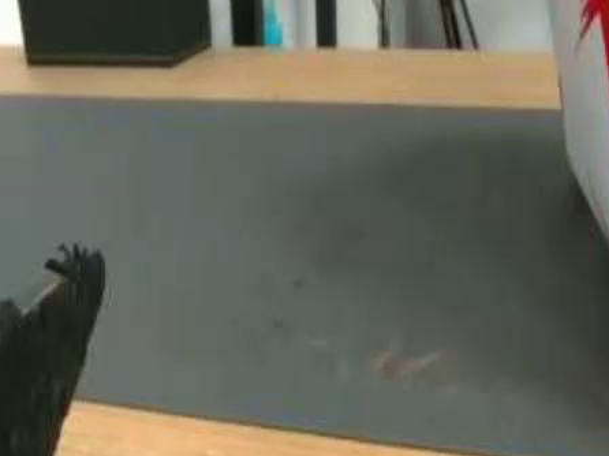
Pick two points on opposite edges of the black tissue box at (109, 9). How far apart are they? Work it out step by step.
Physical size ≈ 22.6 cm
Edges: (21, 13), (208, 5)
Size in pixels = √((208 - 21)² + (13 - 5)²) = 187 px
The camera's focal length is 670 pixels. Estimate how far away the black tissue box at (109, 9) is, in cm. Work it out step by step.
Depth = focal length × physical size / size in pixels = 670 × 22.6 / 187 = 81.0 cm
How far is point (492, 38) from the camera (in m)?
2.983
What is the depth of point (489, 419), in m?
0.267
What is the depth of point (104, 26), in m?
0.801
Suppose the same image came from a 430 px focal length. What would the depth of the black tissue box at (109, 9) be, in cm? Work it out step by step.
Depth = focal length × physical size / size in pixels = 430 × 22.6 / 187 = 52.0 cm
